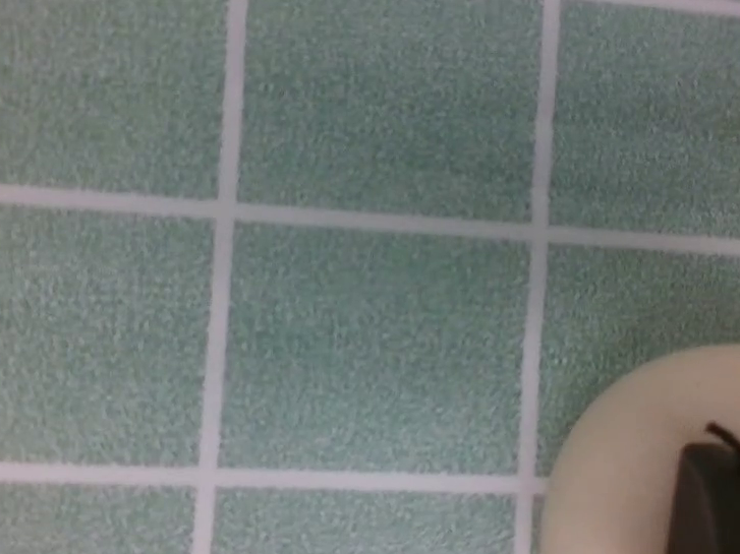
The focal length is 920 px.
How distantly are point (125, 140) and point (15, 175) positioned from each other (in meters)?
0.016

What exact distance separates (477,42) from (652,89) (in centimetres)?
2.9

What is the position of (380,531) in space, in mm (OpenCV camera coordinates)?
(2, 38, 139)

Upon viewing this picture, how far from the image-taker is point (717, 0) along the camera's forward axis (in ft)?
0.487

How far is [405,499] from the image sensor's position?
0.456 ft

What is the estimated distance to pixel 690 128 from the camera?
0.483ft

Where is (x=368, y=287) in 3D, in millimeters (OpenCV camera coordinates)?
(0, 2, 140)

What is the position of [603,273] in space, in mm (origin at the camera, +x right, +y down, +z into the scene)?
(37, 0, 144)

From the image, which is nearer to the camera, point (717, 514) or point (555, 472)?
point (717, 514)

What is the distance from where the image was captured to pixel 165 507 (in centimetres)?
13.6

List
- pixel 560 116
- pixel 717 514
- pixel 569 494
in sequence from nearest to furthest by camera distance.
pixel 717 514
pixel 569 494
pixel 560 116

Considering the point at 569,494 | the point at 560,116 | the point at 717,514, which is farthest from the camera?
the point at 560,116

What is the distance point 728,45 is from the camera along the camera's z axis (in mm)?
148

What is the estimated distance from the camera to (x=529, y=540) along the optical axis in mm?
140

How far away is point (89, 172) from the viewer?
13.8 centimetres

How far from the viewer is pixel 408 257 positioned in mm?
141

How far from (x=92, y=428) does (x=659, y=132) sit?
0.098m

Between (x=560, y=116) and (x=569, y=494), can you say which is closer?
(x=569, y=494)

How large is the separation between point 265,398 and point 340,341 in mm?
14

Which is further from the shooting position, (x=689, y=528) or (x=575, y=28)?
(x=575, y=28)

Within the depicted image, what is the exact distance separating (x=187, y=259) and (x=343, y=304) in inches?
0.94

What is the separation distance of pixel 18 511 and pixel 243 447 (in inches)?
1.27

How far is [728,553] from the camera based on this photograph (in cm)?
8.9
